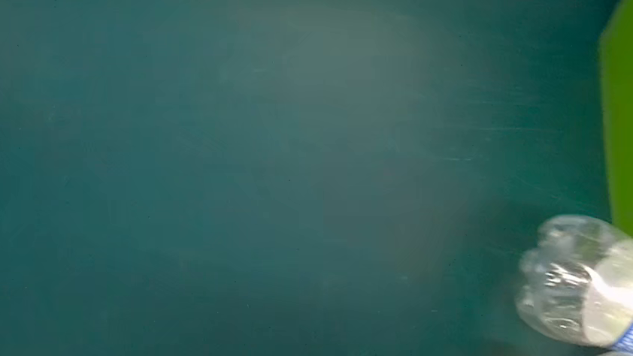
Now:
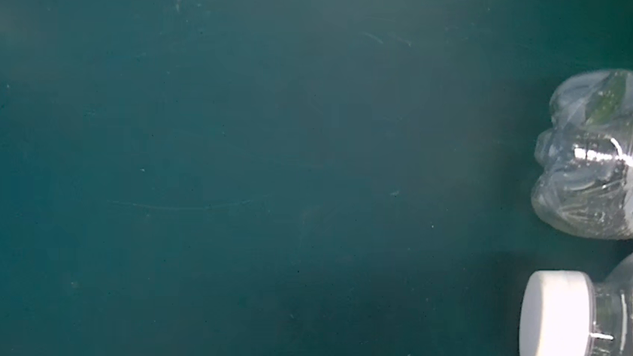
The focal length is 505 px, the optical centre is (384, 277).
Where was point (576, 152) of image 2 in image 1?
[560, 275]
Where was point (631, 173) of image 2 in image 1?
[599, 298]
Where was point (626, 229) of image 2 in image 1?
[589, 338]
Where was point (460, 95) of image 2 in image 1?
[462, 205]
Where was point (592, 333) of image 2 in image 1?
out of view
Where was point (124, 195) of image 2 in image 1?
[164, 241]
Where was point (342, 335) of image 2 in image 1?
out of view
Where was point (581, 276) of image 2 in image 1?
out of view
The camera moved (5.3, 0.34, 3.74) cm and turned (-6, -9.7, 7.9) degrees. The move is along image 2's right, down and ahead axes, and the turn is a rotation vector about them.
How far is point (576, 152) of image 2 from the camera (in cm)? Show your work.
Match in image 1: (560, 275)
Lens distortion: small, but non-square pixels can throw off triangulation
Depth by eye ≈ 19.2 cm
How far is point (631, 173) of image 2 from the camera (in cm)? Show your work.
Match in image 1: (599, 298)
Lens distortion: small
Without the rotation = (599, 298) rotated by (6, 9.7, -7.9) degrees = (707, 206)
Disparity in x = 707 - 631 = 76 px
Pixels from centre = 707 - 384 = 323 px
Depth = (focal length * move right - pixels from centre * move ahead) / disparity = (505 * 5.3 - 323 * 3.74) / 76 = (2676.5 - 1208.02) / 76 = 1468.48 / 76 = 19.3 cm
